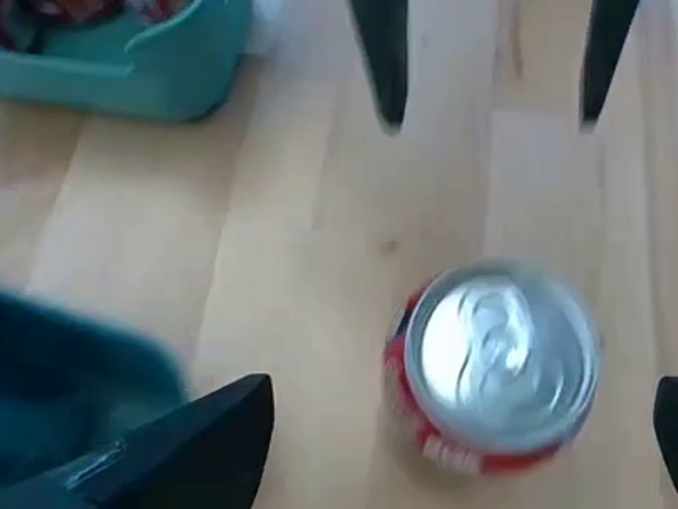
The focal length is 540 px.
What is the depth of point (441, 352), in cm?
15.0
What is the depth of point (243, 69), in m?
0.327
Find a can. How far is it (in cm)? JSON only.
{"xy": [498, 362], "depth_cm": 14.9}
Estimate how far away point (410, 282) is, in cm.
28.8
